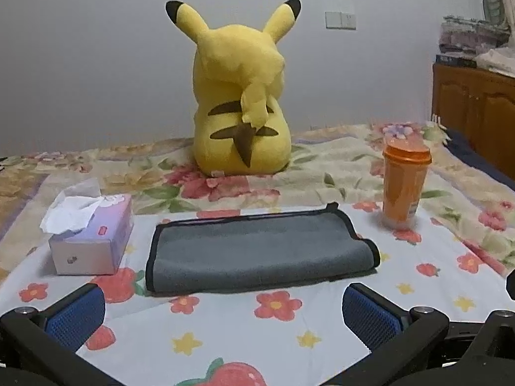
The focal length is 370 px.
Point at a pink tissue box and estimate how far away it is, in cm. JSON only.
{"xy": [94, 251], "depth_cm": 45.6}
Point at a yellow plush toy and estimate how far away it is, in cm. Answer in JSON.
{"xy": [237, 67], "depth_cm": 75.0}
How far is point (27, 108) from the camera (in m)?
1.690
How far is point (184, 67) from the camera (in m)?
1.704
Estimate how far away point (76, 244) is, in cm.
45.2
